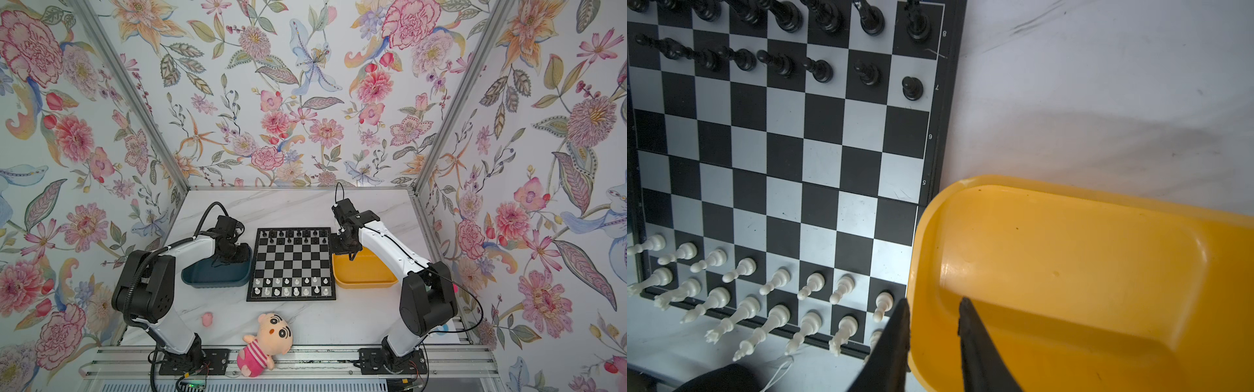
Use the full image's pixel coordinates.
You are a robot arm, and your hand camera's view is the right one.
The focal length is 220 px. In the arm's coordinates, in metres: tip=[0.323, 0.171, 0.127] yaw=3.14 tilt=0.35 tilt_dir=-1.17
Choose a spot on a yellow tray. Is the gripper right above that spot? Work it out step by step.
Yellow tray: at (1068, 272)
Spot straight below the gripper: (946, 225)
Error right in the picture ≈ 0.110 m
Error up in the picture ≈ -0.036 m
Picture right, in the arm's axes = (cos(yaw), sin(yaw)) = (cos(3.14), sin(3.14)) = (-1.000, 0.002)
Picture up, in the arm's axes = (-sin(yaw), cos(yaw)) = (-0.002, -1.000)
Move = error right * picture right + error up * picture up = 0.110 * (-1.000, 0.002) + (-0.036) * (-0.002, -1.000) = (-0.110, 0.036) m
Target = tip + move = (0.323, 0.171) + (-0.110, 0.036) = (0.213, 0.207) m
Length of the move = sqrt((-0.110)^2 + 0.036^2) = 0.116 m
Lined up (within 0.02 m)? 0.116 >= 0.02, so no
